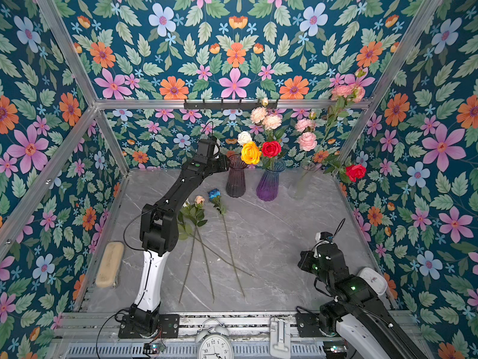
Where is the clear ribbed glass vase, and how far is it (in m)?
(303, 182), 1.027 m
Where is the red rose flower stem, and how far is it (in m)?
(349, 174), 0.714 m
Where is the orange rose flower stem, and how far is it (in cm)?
(251, 153), 70.0 cm
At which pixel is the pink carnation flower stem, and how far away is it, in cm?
(307, 138), 87.4 cm
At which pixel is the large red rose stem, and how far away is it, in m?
(271, 149), 0.694 m
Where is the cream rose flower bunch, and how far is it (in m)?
(261, 115), 0.880 m
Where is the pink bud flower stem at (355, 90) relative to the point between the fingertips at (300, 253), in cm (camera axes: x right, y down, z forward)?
22.5, -62.7, 3.2
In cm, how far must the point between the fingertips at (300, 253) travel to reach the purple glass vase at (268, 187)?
32.5
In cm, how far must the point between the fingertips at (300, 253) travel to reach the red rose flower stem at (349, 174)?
33.3
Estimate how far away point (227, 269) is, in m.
0.874
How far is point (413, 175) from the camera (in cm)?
76.9
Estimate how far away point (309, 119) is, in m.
0.912
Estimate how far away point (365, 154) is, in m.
1.007
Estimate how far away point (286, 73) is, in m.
0.858
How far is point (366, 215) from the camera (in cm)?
100.9
